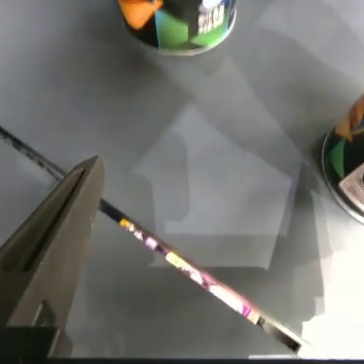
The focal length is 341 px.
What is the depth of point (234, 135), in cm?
17.8
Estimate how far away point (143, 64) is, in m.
0.190
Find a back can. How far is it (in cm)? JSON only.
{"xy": [181, 14], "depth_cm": 16.6}
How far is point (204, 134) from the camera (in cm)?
17.7
